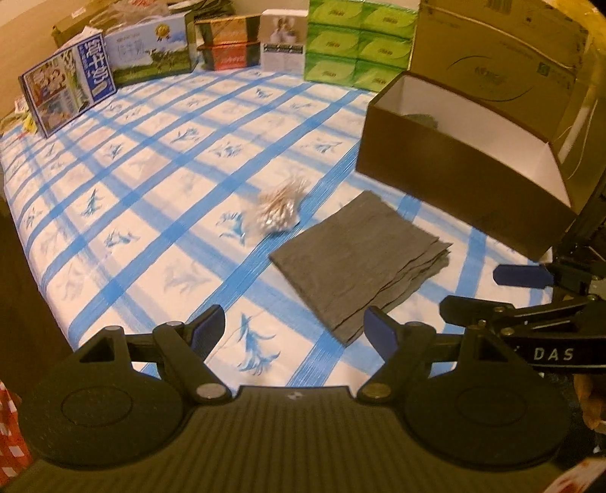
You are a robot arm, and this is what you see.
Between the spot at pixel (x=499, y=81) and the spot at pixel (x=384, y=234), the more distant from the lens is the spot at pixel (x=499, y=81).
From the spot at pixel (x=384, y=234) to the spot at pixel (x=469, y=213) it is 5.8in.
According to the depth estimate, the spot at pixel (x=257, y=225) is 13.8in from the camera.
